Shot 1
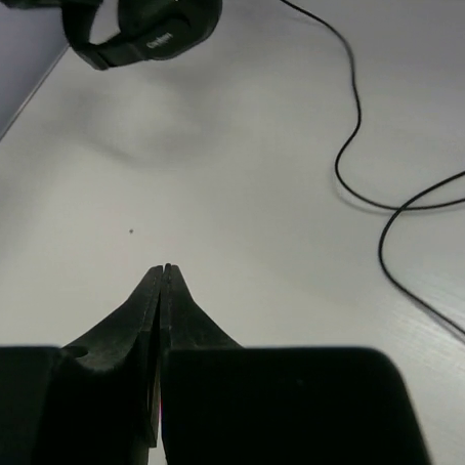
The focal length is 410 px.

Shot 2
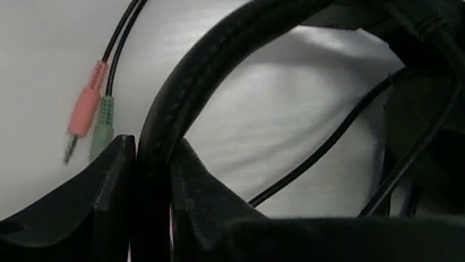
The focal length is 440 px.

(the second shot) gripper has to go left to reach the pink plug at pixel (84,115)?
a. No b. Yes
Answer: b
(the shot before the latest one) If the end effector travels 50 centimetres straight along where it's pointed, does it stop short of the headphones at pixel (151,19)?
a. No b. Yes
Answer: a
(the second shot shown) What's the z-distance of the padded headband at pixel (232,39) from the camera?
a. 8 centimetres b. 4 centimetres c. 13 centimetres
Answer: c
